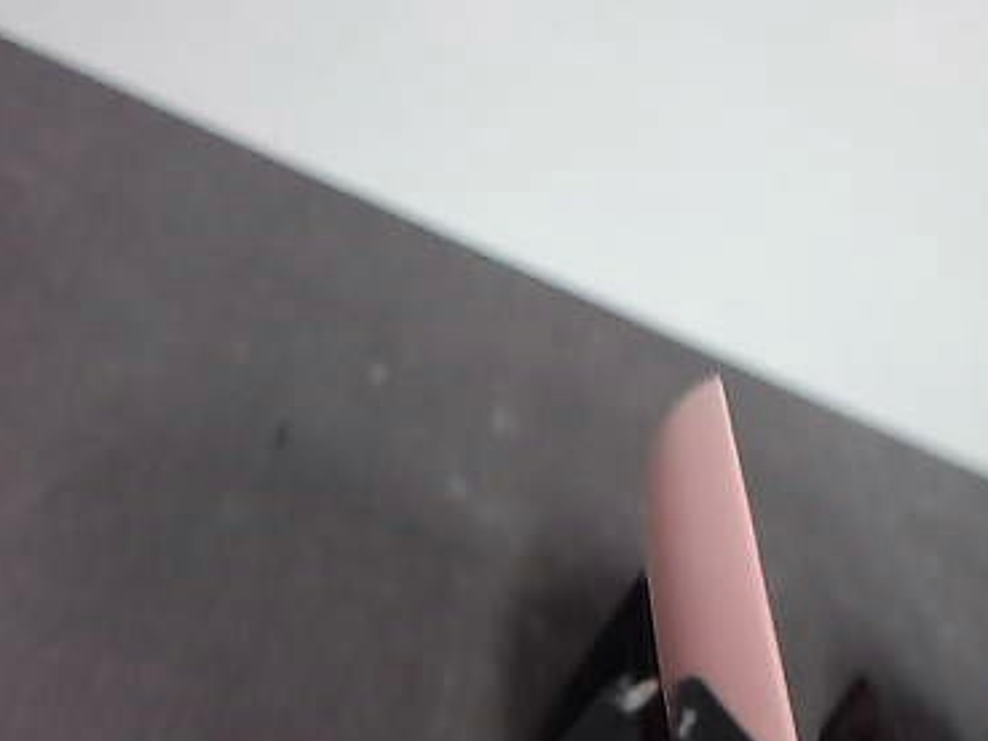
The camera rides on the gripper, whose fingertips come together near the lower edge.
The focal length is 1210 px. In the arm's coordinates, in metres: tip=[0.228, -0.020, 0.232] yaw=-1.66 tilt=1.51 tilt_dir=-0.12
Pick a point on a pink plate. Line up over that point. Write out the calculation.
Pink plate: pixel (718, 592)
Spot straight below the gripper: below the image
Offset right in the image ≈ 0.042 m
Offset up in the image ≈ 0.137 m
Image right, in the arm's axes = (cos(yaw), sin(yaw)) = (cos(-1.66), sin(-1.66)) = (-0.089, -0.996)
Image up, in the arm's axes = (-sin(yaw), cos(yaw)) = (0.996, -0.089)
Move = offset right × image right + offset up × image up = 0.042 × (-0.089, -0.996) + 0.137 × (0.996, -0.089) = (0.133, -0.054) m
Target = tip + move = (0.228, -0.020) + (0.133, -0.054) = (0.361, -0.074) m
Distance to move = √(0.133² + (-0.054)²) = 0.144 m
Lined up to begin with (within 0.02 m)? 0.144 ≥ 0.02, so no
